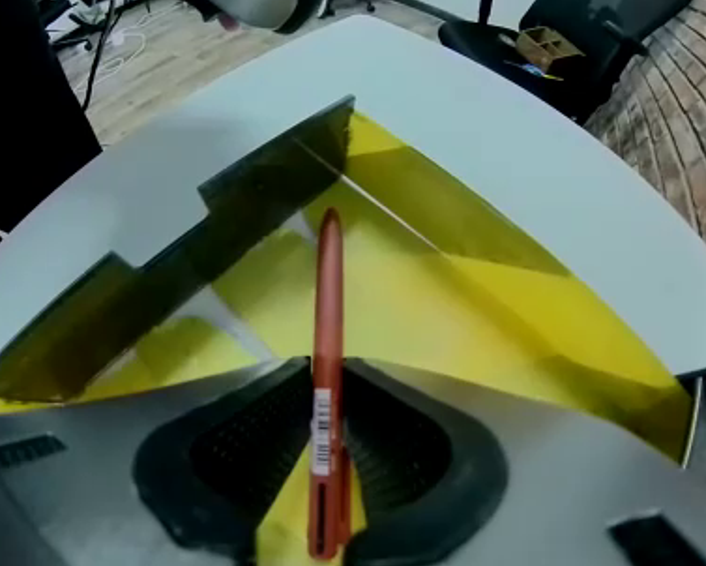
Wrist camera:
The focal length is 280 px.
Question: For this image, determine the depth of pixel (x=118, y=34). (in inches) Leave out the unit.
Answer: 47.6

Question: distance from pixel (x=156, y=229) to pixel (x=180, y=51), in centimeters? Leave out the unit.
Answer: 199.5

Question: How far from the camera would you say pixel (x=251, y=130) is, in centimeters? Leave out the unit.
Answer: 16.0

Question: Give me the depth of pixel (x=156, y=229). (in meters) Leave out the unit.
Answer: 0.130

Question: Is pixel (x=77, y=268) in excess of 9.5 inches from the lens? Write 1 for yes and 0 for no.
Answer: 0

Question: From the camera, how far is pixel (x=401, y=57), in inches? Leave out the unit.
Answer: 8.4

